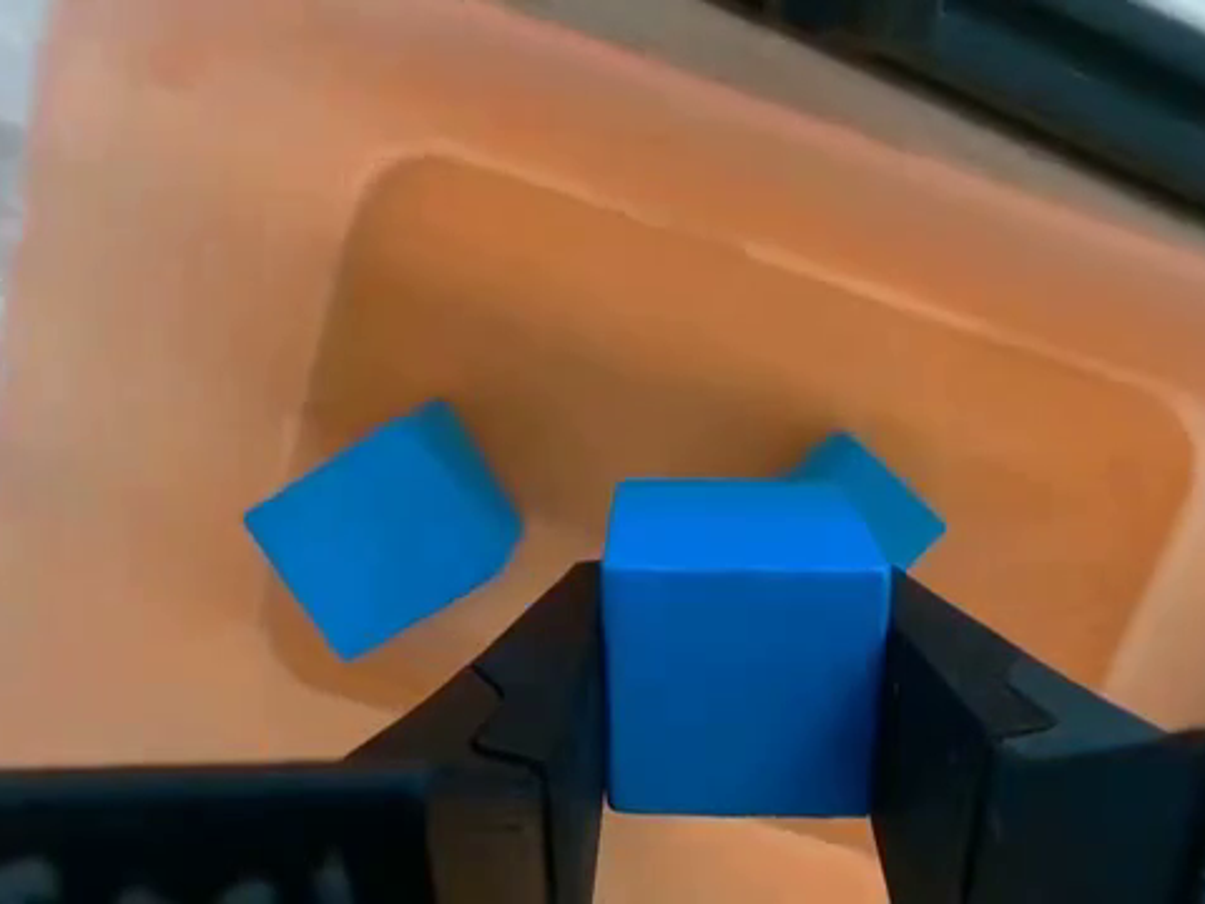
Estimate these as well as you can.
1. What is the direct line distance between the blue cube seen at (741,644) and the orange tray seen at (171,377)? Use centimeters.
13.1
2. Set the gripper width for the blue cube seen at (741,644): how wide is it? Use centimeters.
2.9
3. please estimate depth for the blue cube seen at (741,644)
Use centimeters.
8.4
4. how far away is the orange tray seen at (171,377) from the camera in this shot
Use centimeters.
15.8
